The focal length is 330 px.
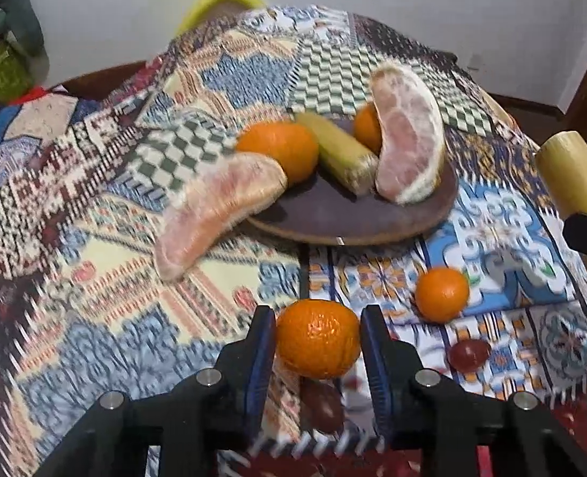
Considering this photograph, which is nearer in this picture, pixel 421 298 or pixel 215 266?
pixel 421 298

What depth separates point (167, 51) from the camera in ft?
1.693

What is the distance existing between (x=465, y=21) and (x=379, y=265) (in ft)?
5.380

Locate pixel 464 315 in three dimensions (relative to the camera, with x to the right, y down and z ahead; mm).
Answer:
(105, 49, 181)

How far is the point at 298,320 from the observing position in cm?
12.1

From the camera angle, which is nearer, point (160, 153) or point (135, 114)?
point (160, 153)

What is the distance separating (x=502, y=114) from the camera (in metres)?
0.484

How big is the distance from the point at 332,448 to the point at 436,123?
227mm

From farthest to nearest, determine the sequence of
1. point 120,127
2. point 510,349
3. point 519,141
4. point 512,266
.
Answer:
point 519,141
point 120,127
point 512,266
point 510,349

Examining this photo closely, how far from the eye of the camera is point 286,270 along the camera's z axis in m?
0.206

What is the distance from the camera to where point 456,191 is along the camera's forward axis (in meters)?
0.225

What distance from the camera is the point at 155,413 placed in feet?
0.222

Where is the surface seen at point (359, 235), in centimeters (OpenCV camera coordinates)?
(4.0, -0.2, 19.8)

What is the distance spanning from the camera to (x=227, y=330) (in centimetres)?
17.5

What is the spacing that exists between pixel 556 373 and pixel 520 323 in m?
0.044

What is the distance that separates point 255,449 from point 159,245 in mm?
132

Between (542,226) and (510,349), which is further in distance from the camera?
(542,226)

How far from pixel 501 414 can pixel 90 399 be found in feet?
0.574

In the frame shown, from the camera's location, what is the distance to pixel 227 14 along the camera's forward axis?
1100 millimetres

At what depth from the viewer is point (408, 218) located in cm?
21.6

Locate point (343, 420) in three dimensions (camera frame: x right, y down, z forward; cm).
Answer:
(2.3, 9.2, 14.6)

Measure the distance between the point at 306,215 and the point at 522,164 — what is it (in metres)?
0.257

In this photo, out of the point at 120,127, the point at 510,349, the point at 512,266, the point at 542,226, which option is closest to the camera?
the point at 510,349
